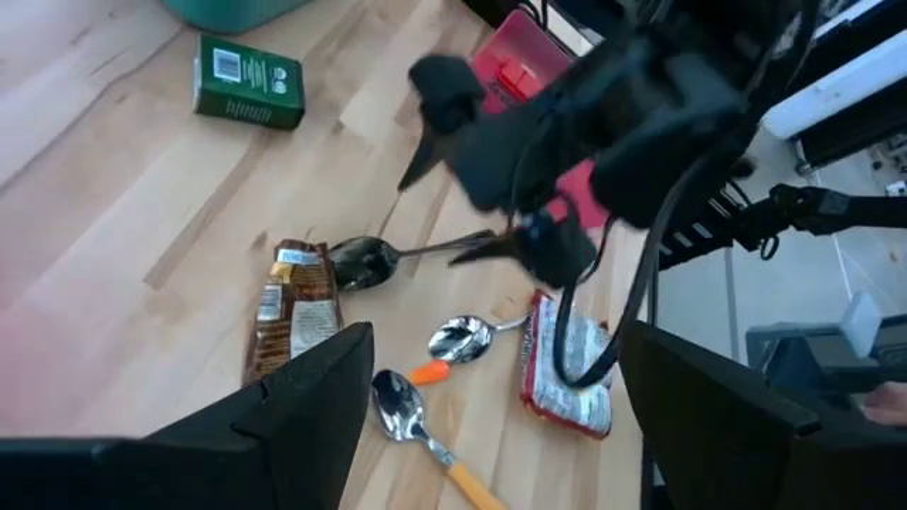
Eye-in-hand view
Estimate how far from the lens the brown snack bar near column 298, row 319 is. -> 13.1 in.
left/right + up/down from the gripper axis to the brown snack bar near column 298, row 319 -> Left by 5.0 in, down by 3.9 in.
